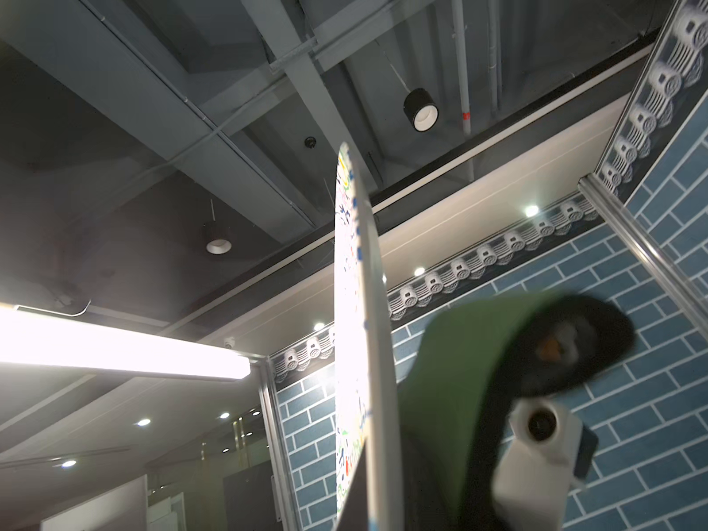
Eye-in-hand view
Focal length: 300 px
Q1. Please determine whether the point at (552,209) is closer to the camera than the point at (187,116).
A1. Yep

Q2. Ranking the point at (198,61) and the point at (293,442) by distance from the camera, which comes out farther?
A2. point at (198,61)

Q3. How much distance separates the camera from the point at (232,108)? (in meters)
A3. 1.73

